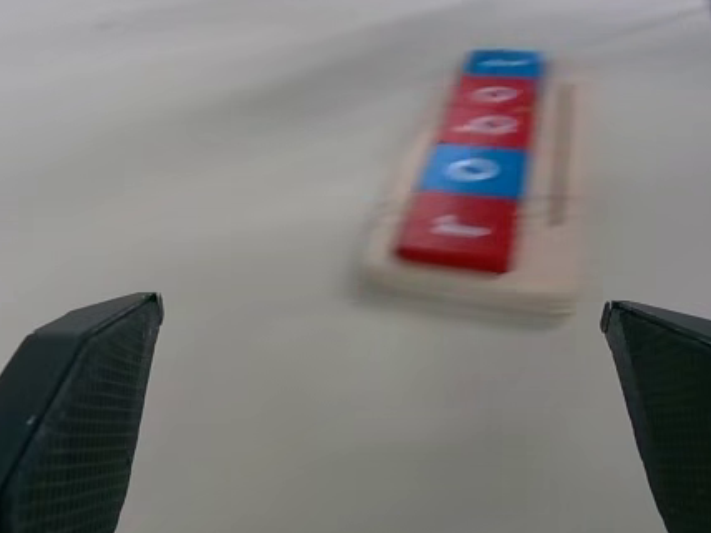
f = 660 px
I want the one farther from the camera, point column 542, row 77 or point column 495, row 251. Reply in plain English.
Of point column 542, row 77 and point column 495, row 251, the one with the larger depth is point column 542, row 77.

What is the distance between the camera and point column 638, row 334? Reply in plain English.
By my estimate, point column 638, row 334 is 93 millimeters from the camera.

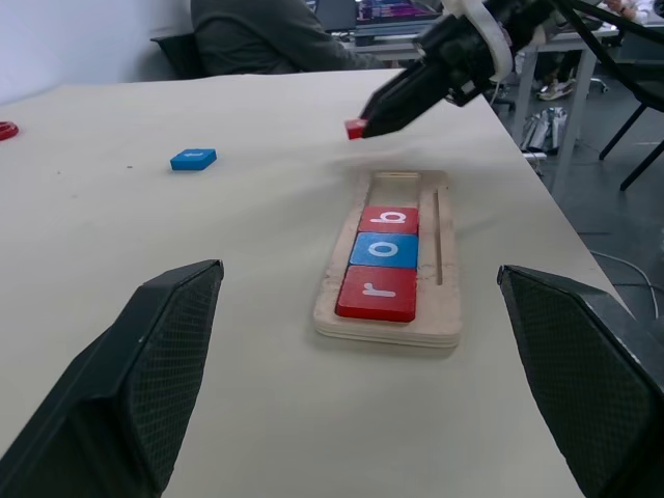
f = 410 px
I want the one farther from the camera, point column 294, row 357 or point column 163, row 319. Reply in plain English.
Of point column 294, row 357 and point column 163, row 319, the one with the larger depth is point column 294, row 357.

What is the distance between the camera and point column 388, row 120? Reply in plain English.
By my estimate, point column 388, row 120 is 294 millimeters from the camera.

